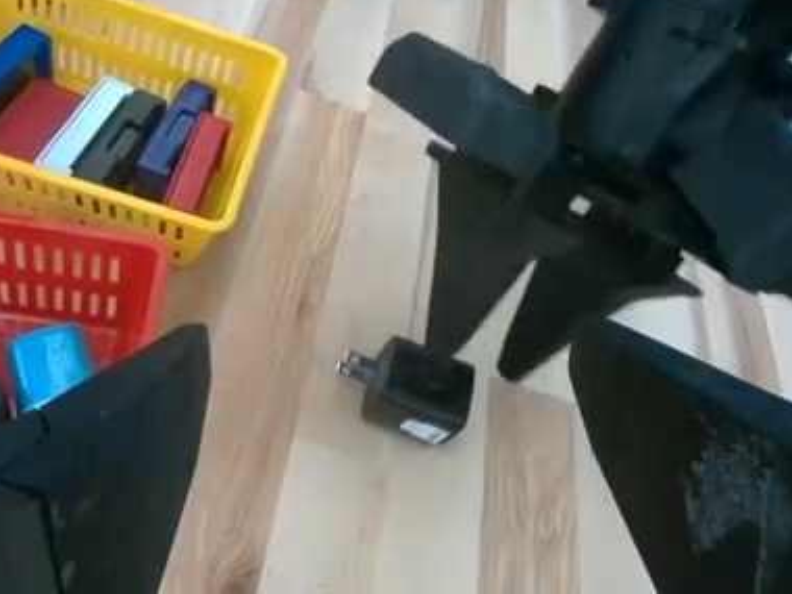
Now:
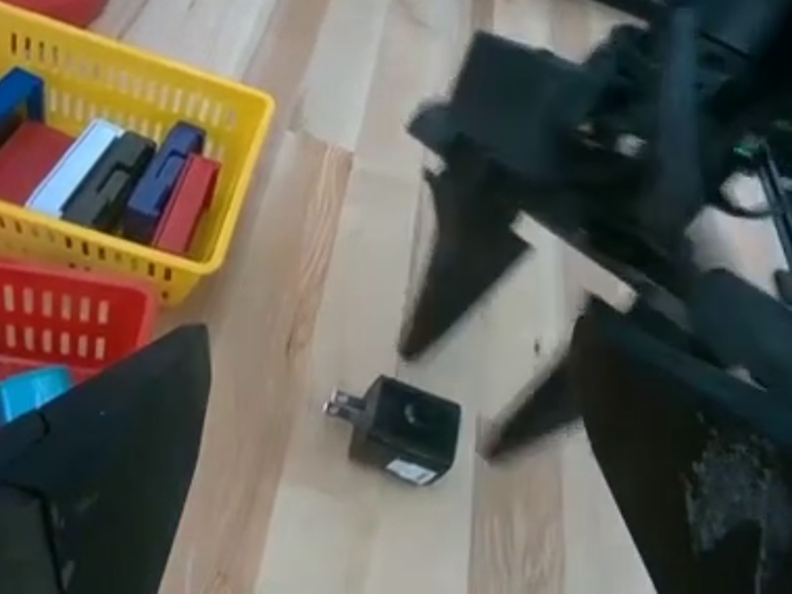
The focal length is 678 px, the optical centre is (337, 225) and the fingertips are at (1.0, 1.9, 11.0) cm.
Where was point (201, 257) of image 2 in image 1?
[212, 215]
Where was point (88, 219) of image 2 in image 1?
[99, 177]
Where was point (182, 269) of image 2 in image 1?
[194, 227]
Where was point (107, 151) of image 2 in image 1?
[117, 109]
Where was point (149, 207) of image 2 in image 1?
[159, 165]
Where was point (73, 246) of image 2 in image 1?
[84, 204]
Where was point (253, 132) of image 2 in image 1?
[264, 90]
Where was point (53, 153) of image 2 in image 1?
[62, 111]
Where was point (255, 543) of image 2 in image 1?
[268, 500]
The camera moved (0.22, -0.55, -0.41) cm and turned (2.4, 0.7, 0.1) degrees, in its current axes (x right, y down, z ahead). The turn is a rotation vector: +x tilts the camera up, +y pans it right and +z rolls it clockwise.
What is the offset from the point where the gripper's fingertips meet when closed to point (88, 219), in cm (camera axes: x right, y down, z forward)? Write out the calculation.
Same point in image 1: (99, 177)
Lens distortion: small
With the camera's turn undone = (99, 177) rotated by (-2.4, -0.7, -0.1) degrees = (90, 206)
Shift in y = 206 - 219 = -13 px
Pixels from centre = 206 - 225 = -19 px
Depth = (focal length * move down - pixels from centre * move ahead) / shift = (678 * (-0.55) - (-19) * (-0.41)) / (-13) = (-372.9 - 7.79) / (-13) = -380.69 / (-13) = 29.3 cm
Right of the camera = (x - centre x) * depth / focal length = (88 - 337) * 29.3 / 678 = -10.8 cm
Down from the camera = (y - centre y) * depth / focal length = (219 - 225) * 29.3 / 678 = -0.3 cm
From the fingertips = (right, down, depth) - fingertips = (-10.8, -0.3, 29.3) - (1.0, 1.9, 11.0) = (-11.8, -2.2, 18.3) cm
Would closing now pinch that exact spot? no
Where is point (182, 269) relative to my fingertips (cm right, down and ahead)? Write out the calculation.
Same point in image 1: (194, 227)
Lens distortion: small
With the camera's turn undone = (194, 227) rotated by (-2.4, -0.7, -0.1) degrees = (185, 256)
Shift in y = 256 - 269 = -13 px
Pixels from centre = 256 - 225 = 31 px
Depth = (focal length * move down - pixels from centre * move ahead) / shift = (678 * (-0.55) - 31 * (-0.41)) / (-13) = (-372.9 - (-12.71)) / (-13) = -360.19 / (-13) = 27.7 cm
Right of the camera = (x - centre x) * depth / focal length = (182 - 337) * 27.7 / 678 = -6.3 cm
Down from the camera = (y - centre y) * depth / focal length = (269 - 225) * 27.7 / 678 = 1.8 cm
From the fingertips = (right, down, depth) - fingertips = (-6.3, 1.8, 27.7) - (1.0, 1.9, 11.0) = (-7.3, -0.1, 16.7) cm
Would closing now pinch that exact spot? no
